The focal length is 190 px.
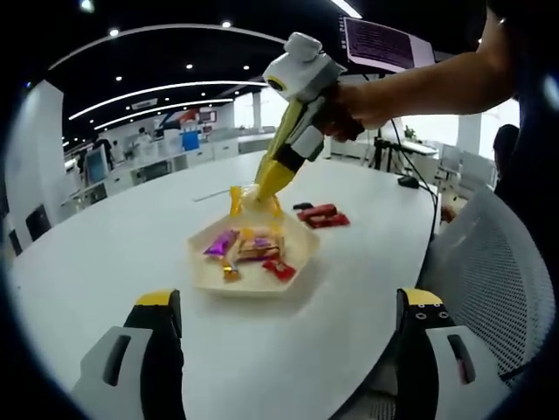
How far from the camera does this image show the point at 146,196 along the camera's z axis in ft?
2.016

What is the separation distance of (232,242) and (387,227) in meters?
0.320

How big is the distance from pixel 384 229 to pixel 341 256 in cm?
13.7

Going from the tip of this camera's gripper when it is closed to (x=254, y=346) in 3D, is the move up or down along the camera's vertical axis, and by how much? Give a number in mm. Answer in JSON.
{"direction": "down", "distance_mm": 93}

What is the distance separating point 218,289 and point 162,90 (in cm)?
642.3

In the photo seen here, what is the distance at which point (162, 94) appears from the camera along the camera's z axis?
3951 mm

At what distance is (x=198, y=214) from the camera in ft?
1.461

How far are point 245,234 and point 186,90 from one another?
21.901 feet

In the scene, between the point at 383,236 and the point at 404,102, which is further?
the point at 383,236

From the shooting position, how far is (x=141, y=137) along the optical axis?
156.33 inches

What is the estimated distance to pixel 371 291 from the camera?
21.8 centimetres

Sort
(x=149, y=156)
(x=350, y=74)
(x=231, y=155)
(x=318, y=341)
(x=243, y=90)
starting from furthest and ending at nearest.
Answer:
(x=243, y=90)
(x=350, y=74)
(x=231, y=155)
(x=149, y=156)
(x=318, y=341)

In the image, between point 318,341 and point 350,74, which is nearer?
point 318,341

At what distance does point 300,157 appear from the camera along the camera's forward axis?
0.188 m

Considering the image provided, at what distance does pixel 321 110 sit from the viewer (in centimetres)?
17.5

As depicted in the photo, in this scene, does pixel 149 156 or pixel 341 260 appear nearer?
pixel 341 260

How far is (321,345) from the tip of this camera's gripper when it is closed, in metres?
0.105

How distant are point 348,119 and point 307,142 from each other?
6.6 cm

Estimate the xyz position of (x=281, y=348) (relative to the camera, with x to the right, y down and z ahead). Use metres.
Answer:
(-0.006, 0.143, 0.157)

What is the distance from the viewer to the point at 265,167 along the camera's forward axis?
20.2cm

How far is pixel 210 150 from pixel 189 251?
2.426 metres

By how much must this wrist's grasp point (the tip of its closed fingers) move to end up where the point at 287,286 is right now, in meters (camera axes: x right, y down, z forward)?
(0.003, 0.047, 0.107)

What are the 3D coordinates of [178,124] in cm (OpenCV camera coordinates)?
(-372.2, -301.0, 500.6)

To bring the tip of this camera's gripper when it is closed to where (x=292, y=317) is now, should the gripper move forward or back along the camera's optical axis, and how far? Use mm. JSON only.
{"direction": "forward", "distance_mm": 70}

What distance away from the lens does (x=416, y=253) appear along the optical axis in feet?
0.902

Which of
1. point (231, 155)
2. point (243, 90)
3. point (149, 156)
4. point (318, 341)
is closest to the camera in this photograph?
point (318, 341)

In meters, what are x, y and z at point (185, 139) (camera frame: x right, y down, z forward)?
(-1.386, -0.996, 2.104)
